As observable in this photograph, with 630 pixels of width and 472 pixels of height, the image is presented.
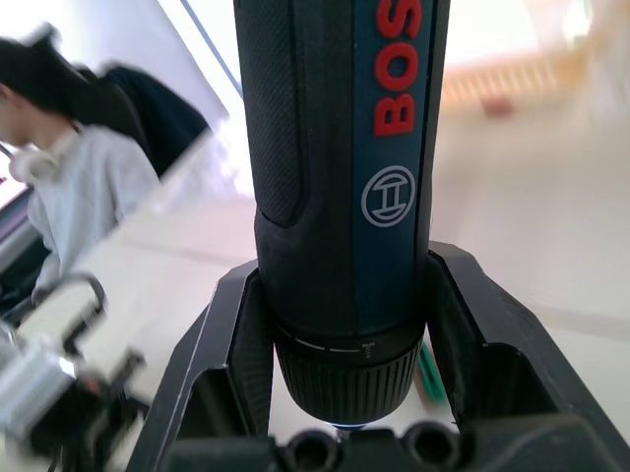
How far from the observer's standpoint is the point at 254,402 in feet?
0.224

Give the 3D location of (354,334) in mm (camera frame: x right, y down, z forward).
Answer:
(8, 20, 76)

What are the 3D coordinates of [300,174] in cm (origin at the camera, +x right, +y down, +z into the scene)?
(-0.2, -1.0, 6.3)

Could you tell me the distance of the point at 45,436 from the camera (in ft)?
0.767

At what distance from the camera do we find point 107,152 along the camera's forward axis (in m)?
0.921

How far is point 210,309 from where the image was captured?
0.072 meters

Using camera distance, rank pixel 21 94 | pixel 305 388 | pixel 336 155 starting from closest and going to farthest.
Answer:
pixel 336 155 < pixel 305 388 < pixel 21 94

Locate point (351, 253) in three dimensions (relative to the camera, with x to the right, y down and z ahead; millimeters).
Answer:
(6, 3, 67)

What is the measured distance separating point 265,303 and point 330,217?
0.031 m

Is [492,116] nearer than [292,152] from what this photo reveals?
No

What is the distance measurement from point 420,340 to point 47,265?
3.897 ft

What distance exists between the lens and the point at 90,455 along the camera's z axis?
246 mm

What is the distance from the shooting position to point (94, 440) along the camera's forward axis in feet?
0.825

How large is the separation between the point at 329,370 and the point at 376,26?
0.214 ft

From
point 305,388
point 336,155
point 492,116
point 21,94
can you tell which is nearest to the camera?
point 336,155

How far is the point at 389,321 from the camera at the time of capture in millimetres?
77

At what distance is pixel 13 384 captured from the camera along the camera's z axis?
22.3 centimetres

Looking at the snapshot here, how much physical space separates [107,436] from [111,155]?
0.813 meters

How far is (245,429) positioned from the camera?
0.218ft

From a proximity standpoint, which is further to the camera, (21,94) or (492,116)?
(21,94)

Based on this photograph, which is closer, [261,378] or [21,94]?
[261,378]

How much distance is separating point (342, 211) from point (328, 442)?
0.035 meters

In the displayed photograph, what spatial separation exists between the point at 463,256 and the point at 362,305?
24 mm
